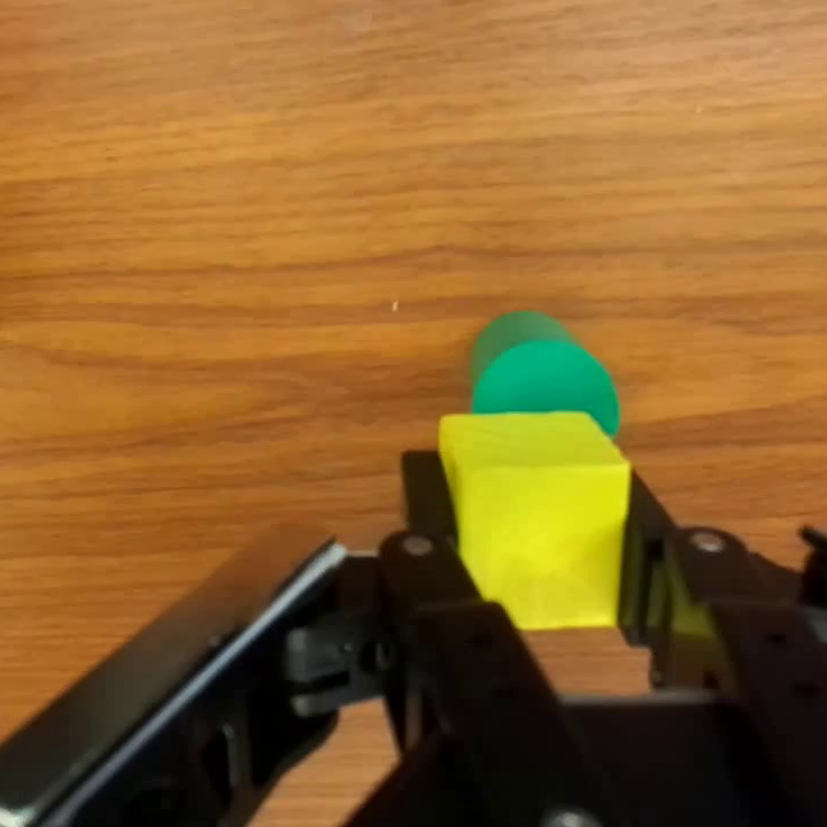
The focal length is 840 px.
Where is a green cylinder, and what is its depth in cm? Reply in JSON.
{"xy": [536, 375], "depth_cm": 18.3}
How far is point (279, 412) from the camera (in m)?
0.246
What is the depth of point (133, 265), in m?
0.242
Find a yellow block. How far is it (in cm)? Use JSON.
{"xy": [536, 469], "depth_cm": 14.5}
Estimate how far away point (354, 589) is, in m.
0.123
